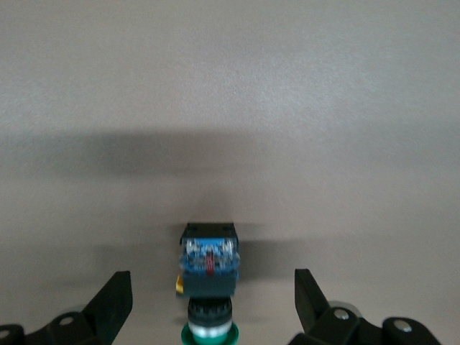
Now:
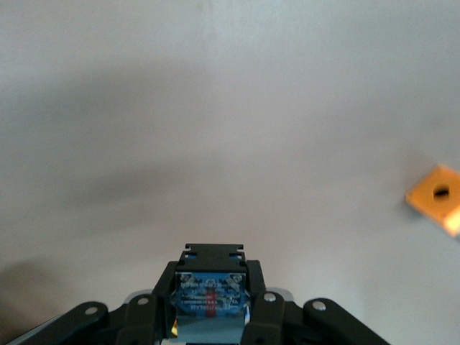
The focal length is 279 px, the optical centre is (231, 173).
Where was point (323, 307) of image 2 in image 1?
on the gripper
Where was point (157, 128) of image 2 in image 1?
[54, 202]
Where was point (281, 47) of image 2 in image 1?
[304, 94]
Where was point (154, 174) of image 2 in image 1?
[35, 283]
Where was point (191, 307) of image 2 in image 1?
moved
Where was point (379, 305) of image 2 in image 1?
out of view
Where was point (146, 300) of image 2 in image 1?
on the gripper
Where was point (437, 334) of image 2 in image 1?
out of view
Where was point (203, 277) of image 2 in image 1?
moved
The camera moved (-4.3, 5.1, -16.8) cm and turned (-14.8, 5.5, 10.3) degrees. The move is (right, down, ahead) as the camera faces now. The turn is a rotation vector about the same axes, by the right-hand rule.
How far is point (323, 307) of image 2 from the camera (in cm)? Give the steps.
Same point in image 1: it moves with the camera, so can't triangulate
Estimated depth: about 10.6 cm
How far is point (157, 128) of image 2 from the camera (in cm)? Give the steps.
Same point in image 1: (54, 202)
Lens distortion: small
With the camera's turn undone = (54, 202) rotated by (14.8, -5.5, -10.3) degrees = (18, 165)
Parallax in x = 18 - 157 = -139 px
Pixels from centre = 18 - 231 = -213 px
Depth = (focal length * move right - pixels from centre * move ahead) / parallax = (279 * (-4.3) - (-213) * (-16.8)) / (-139) = (-1199.7 - 3578.4) / (-139) = -4778.1 / (-139) = 34.4 cm
